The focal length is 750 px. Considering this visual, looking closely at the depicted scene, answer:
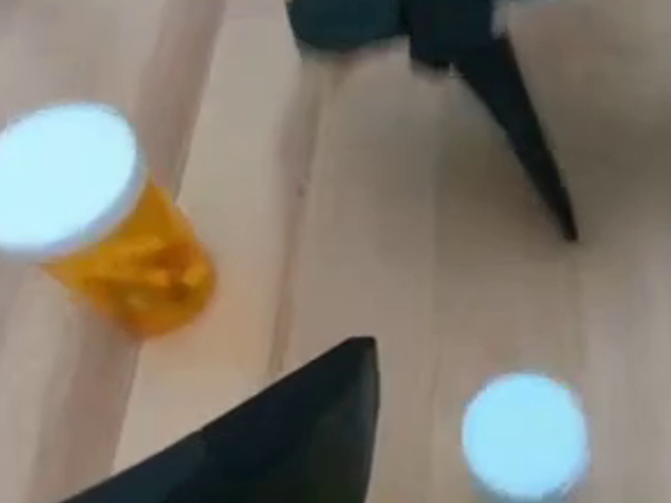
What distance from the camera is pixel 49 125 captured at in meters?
0.216

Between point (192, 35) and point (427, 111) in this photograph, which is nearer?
point (427, 111)

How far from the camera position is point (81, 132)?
0.213m

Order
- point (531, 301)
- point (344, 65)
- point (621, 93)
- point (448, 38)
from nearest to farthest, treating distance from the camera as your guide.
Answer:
point (448, 38) < point (531, 301) < point (621, 93) < point (344, 65)

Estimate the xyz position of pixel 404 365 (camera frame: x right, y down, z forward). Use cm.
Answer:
(2.2, 3.5, 23.0)

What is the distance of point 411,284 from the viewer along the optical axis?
24.2cm

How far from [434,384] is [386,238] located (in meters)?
0.054

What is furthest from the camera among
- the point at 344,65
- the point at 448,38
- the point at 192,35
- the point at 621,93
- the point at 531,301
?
the point at 192,35

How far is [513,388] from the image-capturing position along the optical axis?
0.157 m

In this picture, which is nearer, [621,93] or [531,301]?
[531,301]

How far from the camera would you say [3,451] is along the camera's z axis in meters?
0.247

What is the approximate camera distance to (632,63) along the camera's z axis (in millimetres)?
266

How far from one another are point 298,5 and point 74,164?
7.1cm

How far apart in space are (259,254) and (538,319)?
9.6cm

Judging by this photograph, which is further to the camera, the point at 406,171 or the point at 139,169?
the point at 406,171

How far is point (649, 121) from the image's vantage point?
0.252 meters

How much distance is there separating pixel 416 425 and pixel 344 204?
0.272 feet

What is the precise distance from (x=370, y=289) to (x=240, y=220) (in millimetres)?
55

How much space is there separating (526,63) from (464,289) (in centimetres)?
9.8

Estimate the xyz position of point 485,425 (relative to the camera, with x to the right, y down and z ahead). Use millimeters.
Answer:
(32, 37, 156)

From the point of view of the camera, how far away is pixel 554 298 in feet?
0.749

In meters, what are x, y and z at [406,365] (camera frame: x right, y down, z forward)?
(0.023, 0.035, 0.230)

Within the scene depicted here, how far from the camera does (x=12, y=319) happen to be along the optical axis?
0.886 ft
